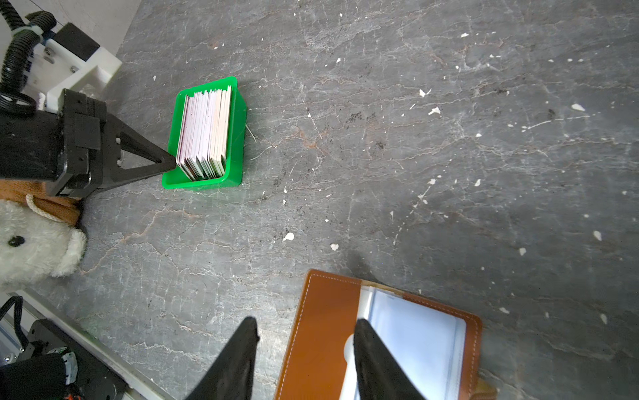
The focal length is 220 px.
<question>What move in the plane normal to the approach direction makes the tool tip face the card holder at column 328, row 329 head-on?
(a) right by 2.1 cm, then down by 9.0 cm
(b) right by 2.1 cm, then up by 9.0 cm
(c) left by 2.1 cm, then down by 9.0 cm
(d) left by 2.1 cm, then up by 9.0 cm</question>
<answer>(a)</answer>
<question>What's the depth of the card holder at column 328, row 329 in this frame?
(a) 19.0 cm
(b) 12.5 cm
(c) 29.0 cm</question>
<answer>(a)</answer>
